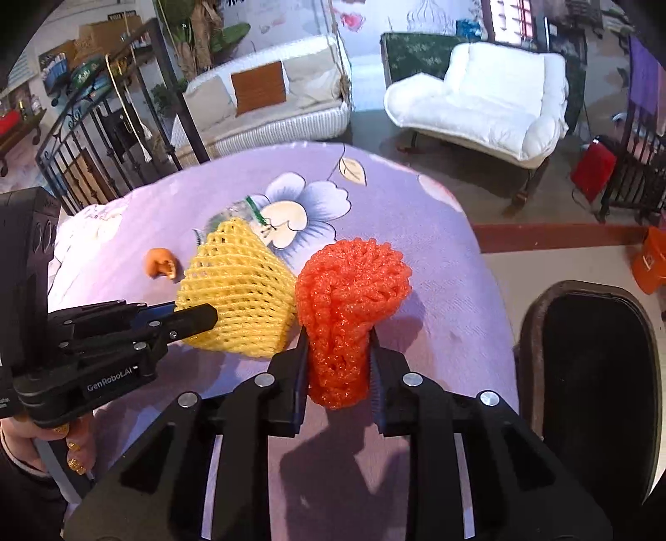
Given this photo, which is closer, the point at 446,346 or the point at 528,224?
the point at 446,346

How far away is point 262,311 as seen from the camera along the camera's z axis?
165 mm

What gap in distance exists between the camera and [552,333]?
0.508ft

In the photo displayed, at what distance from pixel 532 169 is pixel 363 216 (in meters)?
0.95

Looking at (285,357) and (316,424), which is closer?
(285,357)

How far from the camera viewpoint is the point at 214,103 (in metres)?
1.35

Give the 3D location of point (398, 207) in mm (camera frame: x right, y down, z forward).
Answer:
(54, -55, 221)

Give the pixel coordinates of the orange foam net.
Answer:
(350,287)

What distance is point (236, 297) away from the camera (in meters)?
0.16

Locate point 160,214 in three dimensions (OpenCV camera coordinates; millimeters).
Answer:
(-269, -83, 314)

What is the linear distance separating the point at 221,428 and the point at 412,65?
7.003 feet

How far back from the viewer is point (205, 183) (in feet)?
1.05

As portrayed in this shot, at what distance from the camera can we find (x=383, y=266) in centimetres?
12.7

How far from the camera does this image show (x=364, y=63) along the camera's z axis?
1.73 metres

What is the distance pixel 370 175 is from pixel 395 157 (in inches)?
45.58

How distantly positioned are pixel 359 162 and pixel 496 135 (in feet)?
2.62

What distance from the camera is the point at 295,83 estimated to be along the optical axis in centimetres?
129.2

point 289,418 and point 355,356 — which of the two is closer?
point 289,418
